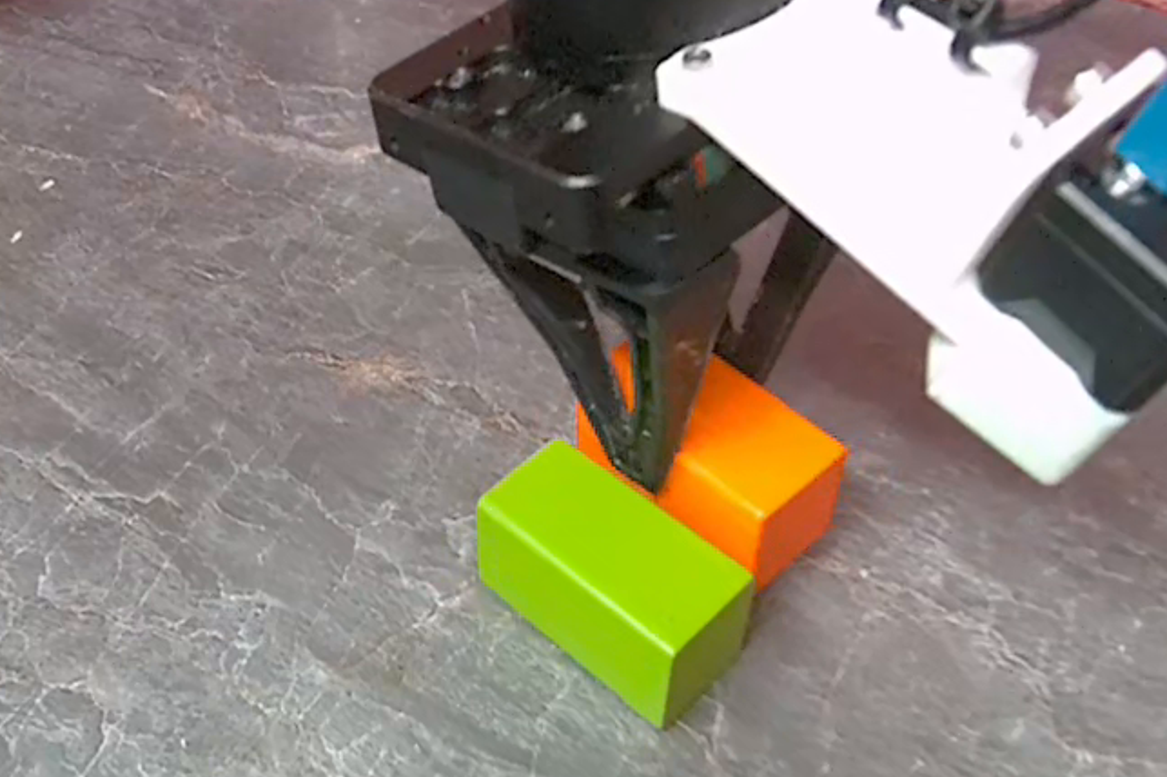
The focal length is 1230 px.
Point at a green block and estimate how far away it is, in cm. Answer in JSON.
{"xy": [592, 560], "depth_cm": 27.9}
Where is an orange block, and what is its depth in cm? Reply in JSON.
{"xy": [750, 491], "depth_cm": 27.7}
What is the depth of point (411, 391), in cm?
36.2
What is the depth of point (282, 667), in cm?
29.9
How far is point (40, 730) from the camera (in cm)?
29.1
